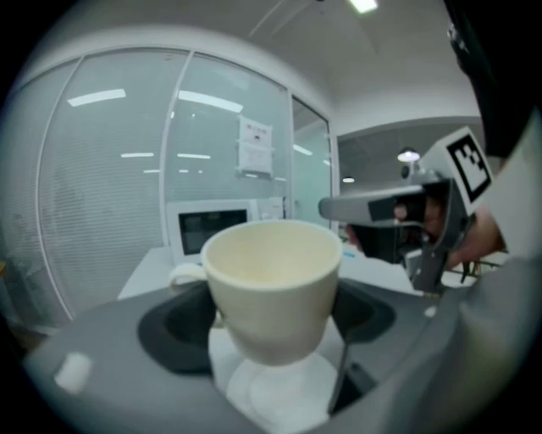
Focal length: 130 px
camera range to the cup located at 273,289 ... 41 mm.
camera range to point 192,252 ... 429 mm.
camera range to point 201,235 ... 442 mm.
